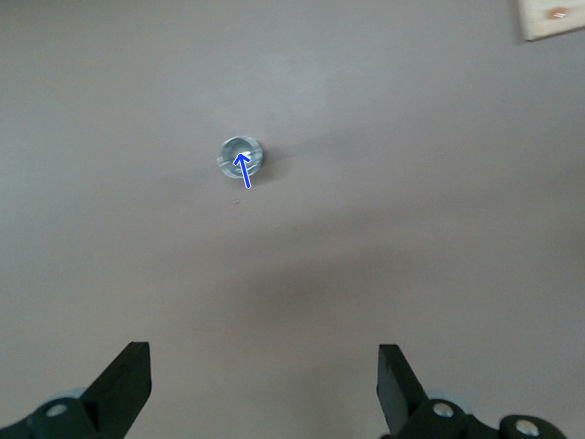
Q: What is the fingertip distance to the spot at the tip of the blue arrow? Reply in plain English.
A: Estimated at 0.395 metres.
